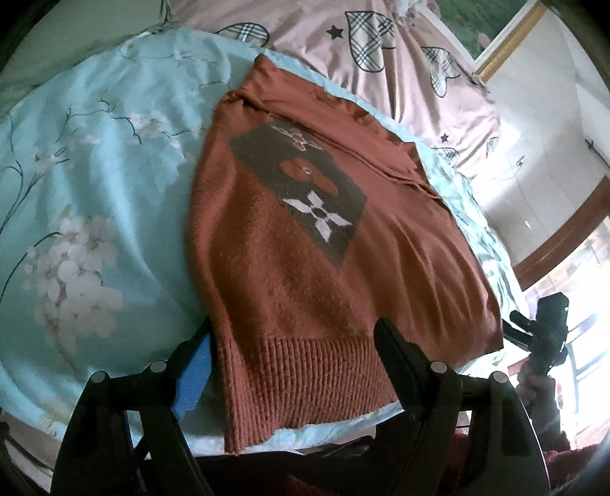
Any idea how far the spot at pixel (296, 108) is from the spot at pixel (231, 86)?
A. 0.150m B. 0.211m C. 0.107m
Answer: C
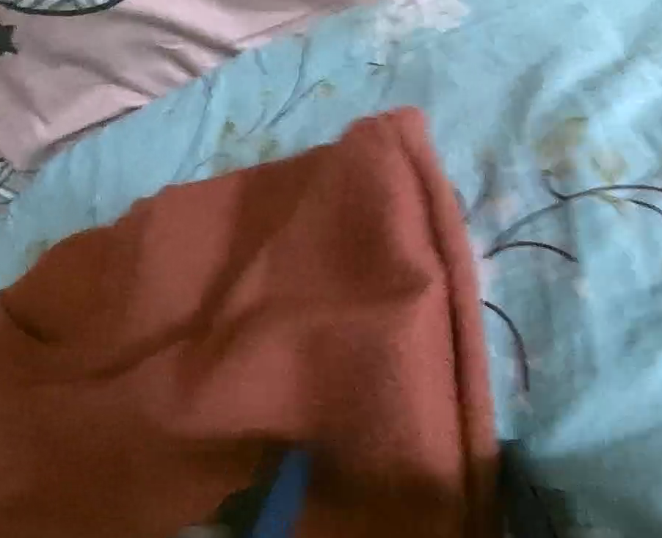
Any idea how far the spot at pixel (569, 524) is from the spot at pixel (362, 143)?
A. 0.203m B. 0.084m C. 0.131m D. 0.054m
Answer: C
